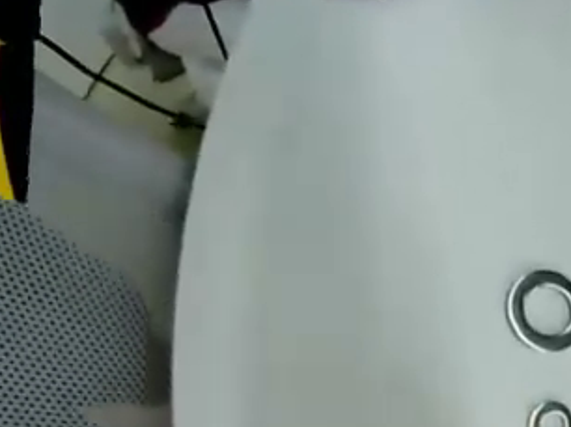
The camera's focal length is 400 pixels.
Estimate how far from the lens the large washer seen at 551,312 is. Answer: 0.122 metres
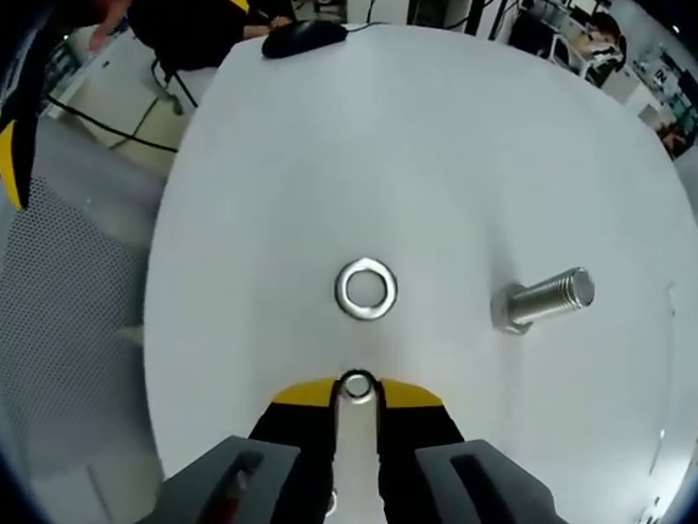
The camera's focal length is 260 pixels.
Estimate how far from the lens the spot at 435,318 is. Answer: 0.139 metres
